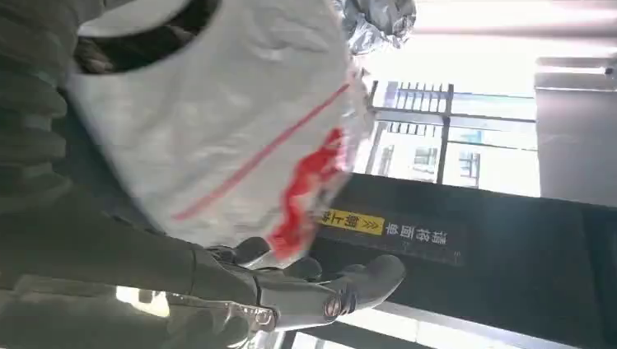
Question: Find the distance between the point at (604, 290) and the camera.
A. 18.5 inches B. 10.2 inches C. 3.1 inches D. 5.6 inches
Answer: B. 10.2 inches

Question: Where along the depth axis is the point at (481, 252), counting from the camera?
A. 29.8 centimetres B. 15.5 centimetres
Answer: A. 29.8 centimetres

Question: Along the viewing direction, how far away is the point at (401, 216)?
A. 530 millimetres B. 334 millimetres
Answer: B. 334 millimetres

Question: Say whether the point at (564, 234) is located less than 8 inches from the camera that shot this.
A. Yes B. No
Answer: B. No

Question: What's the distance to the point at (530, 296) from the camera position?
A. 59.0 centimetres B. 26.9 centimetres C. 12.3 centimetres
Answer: B. 26.9 centimetres

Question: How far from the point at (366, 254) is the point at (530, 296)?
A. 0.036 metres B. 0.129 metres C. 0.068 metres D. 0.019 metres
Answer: B. 0.129 metres

